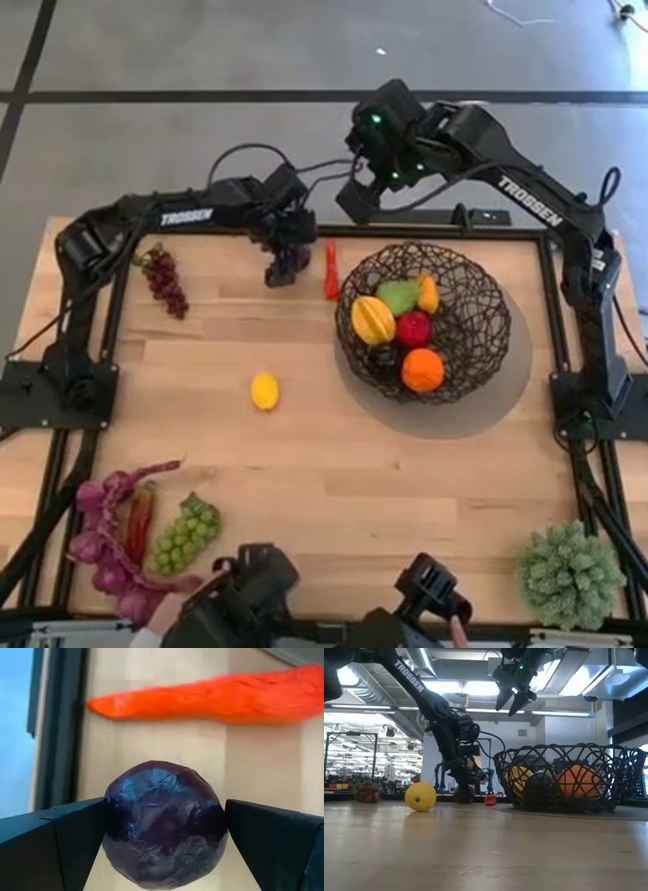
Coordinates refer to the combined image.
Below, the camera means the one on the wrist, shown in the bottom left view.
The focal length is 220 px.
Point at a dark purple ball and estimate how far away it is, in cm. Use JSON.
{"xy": [164, 825], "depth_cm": 8.6}
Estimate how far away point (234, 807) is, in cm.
9.6
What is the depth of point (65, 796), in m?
0.14
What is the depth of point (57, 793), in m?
0.14
